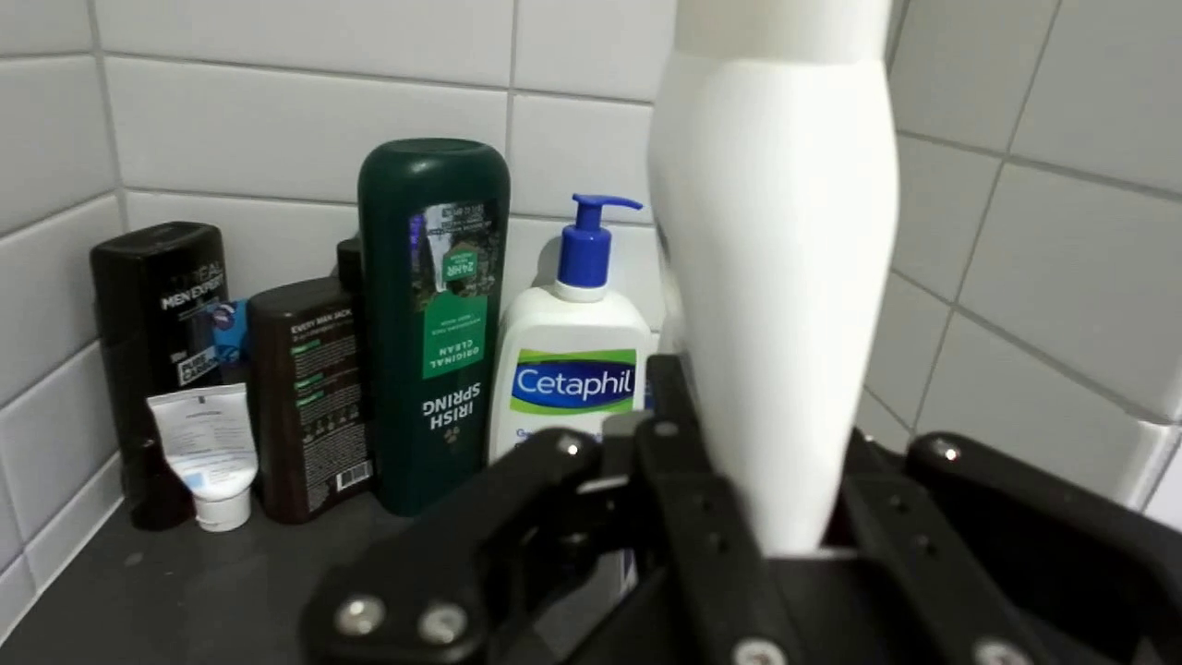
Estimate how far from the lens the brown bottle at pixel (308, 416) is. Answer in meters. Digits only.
0.390
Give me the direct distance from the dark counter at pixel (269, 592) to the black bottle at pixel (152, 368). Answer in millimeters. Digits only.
136
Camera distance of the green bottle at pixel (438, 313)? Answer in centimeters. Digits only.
37.7
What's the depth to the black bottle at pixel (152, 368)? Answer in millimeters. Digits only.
366
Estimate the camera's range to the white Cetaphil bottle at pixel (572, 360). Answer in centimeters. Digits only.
40.4
